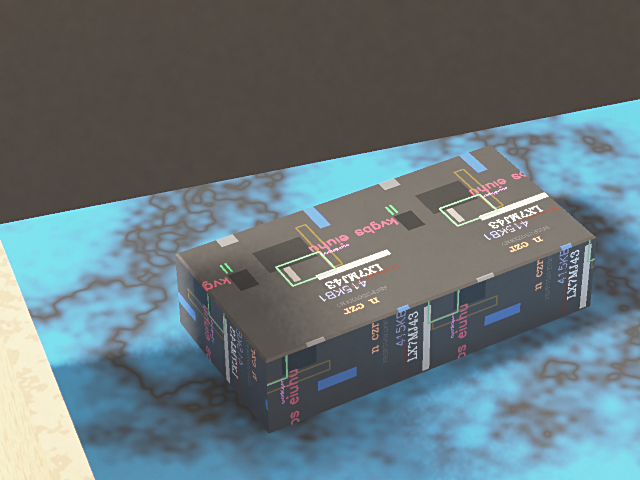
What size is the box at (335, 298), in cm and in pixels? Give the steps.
Real size ≈ 13.8 cm
Edge pixels: (203, 351), (562, 209)
Size in pixels = √((562 − 203)² + (351 − 209)²) = 386 px
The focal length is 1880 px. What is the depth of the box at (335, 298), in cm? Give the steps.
Distance from the camera = focal length × real size ÷ size in pixels = 1880 × 13.8 ÷ 386 = 67.2 cm
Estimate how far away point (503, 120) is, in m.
1.089
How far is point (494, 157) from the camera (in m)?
0.703
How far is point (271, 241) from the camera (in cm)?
66.4
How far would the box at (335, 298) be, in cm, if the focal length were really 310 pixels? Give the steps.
Distance from the camera = focal length × real size ÷ size in pixels = 310 × 13.8 ÷ 386 = 11.1 cm
